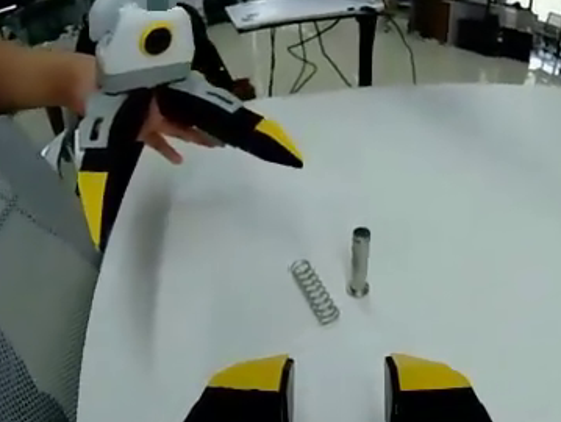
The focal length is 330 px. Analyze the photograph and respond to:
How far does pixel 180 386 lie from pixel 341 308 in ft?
0.409

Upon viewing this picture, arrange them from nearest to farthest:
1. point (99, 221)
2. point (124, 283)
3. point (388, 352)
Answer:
point (99, 221), point (388, 352), point (124, 283)

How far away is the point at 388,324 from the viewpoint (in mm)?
208

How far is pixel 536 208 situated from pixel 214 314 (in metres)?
0.330

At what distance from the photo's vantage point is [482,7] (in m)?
3.517

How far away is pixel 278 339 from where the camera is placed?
0.691 ft

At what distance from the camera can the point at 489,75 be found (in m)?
3.046

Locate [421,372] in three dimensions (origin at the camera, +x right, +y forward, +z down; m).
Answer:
(0.040, 0.083, 0.048)

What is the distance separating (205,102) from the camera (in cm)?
24.0

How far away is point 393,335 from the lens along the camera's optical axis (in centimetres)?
20.0

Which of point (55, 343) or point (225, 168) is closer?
point (55, 343)

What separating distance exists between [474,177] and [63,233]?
439 mm

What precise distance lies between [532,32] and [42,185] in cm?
582.6

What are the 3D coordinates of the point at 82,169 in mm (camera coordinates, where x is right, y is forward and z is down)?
(-125, 179, -25)

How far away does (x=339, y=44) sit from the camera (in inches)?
141.82

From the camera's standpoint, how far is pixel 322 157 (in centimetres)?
38.6

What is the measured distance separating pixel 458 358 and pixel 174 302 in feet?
0.691

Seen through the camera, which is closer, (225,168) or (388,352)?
(388,352)

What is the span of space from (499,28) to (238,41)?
3814 mm

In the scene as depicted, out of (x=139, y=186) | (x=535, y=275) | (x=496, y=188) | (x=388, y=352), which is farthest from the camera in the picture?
(x=139, y=186)

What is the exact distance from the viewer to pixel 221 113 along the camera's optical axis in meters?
0.242

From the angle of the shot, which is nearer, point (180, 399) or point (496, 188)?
point (180, 399)

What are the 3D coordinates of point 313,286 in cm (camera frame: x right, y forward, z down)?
(2.3, 23.8, 5.6)
